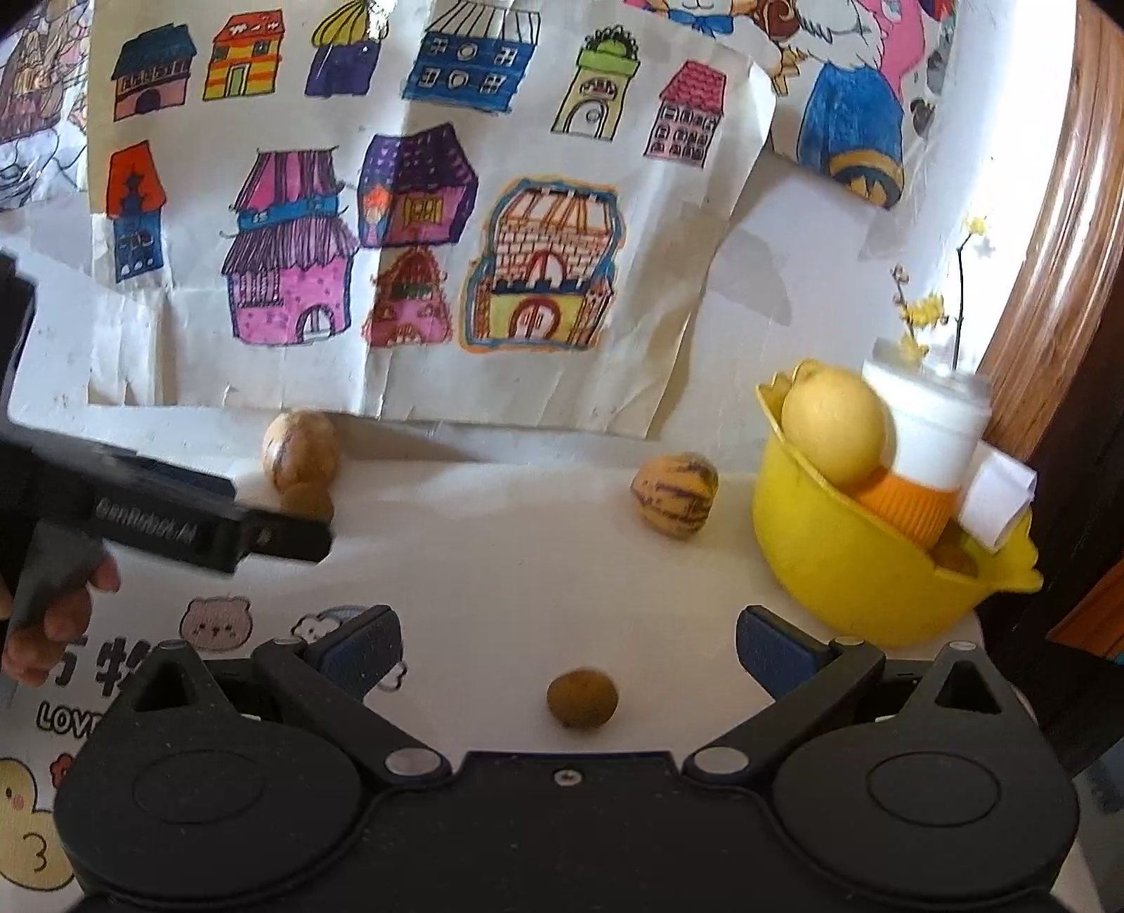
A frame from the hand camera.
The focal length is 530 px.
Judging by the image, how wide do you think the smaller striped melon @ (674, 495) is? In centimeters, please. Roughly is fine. 5
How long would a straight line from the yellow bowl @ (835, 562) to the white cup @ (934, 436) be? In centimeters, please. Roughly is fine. 8
